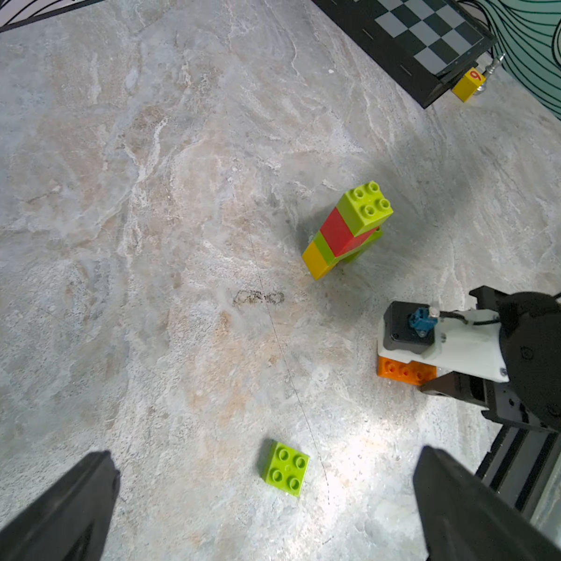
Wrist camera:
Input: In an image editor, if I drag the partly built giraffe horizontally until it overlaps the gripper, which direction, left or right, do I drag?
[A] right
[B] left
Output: [B] left
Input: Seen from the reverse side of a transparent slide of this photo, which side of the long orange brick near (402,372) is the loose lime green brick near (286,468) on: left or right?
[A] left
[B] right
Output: [B] right
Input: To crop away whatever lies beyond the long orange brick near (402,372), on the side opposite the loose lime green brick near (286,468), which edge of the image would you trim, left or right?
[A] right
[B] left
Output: [A] right
